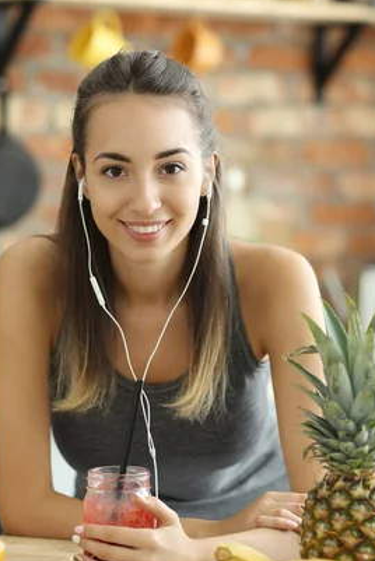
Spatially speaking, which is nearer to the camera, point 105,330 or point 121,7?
point 105,330

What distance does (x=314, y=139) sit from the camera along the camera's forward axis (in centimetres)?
379

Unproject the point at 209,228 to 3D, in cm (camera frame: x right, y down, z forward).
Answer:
(3, -8, 198)

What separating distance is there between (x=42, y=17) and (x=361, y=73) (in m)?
1.05

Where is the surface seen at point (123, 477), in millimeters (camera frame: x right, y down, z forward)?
(-73, 225, 1405)

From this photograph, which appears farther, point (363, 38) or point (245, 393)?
point (363, 38)

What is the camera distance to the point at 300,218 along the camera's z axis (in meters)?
3.78

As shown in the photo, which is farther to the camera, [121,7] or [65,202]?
[121,7]

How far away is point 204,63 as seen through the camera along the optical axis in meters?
3.37

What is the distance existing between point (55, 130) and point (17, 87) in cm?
15

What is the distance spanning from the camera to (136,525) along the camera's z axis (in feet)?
4.69

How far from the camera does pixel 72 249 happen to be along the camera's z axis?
1.99 meters

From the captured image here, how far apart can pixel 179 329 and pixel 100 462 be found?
0.82ft

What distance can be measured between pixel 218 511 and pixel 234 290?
37cm

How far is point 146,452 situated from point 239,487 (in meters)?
0.24

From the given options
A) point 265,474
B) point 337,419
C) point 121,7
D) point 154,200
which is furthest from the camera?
point 121,7

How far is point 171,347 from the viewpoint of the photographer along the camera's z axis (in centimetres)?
201

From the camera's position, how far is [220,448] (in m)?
2.01

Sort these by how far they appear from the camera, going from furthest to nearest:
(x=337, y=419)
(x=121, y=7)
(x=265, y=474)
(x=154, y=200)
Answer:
(x=121, y=7), (x=265, y=474), (x=154, y=200), (x=337, y=419)

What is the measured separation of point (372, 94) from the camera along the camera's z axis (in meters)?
3.87

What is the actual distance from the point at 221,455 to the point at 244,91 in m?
1.86

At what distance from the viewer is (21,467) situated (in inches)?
72.1

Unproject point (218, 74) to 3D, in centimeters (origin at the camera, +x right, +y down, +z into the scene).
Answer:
(9, -60, 363)
